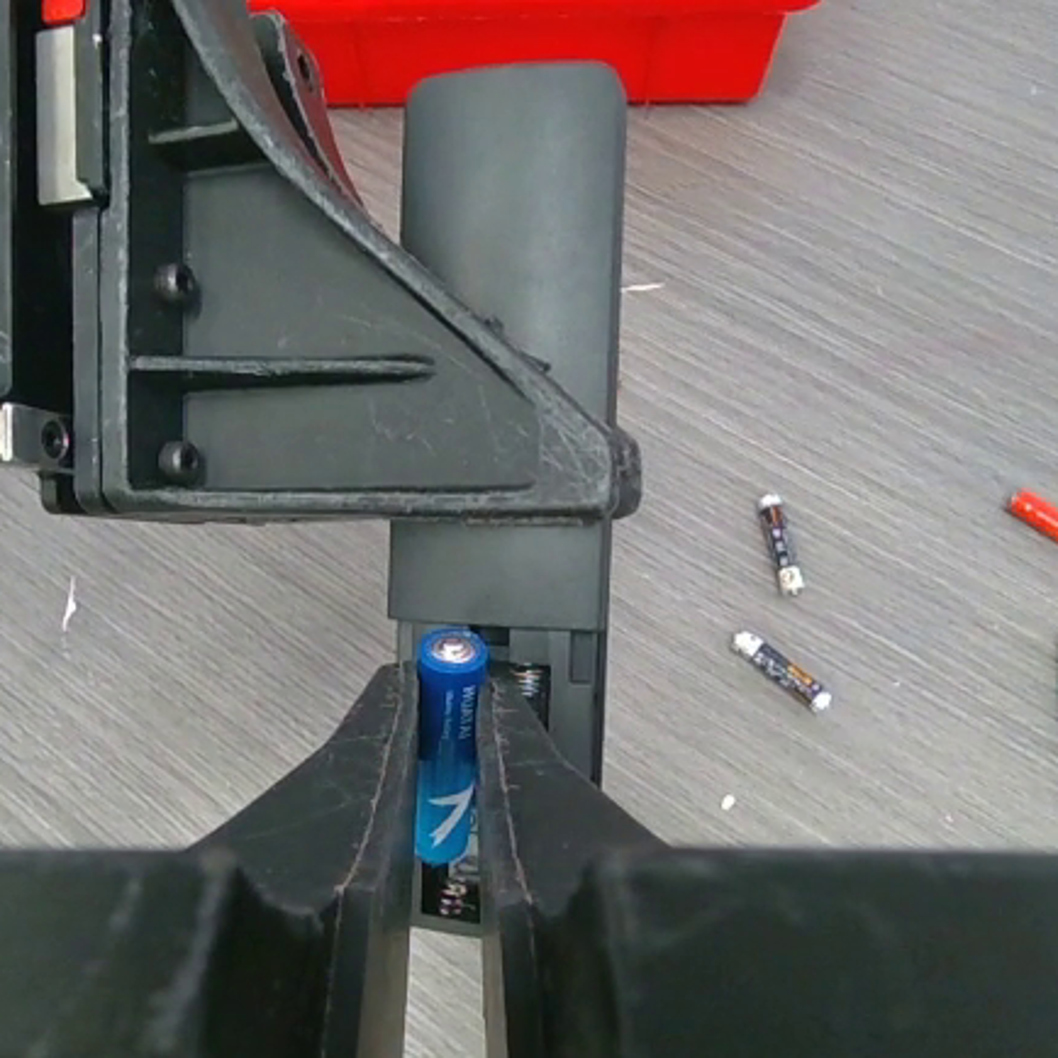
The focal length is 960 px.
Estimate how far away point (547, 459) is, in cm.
14.9
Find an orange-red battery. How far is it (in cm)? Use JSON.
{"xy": [1027, 505], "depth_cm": 39.0}
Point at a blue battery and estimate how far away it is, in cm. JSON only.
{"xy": [452, 656], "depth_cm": 13.9}
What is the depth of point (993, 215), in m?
0.456
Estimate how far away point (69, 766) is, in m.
0.375
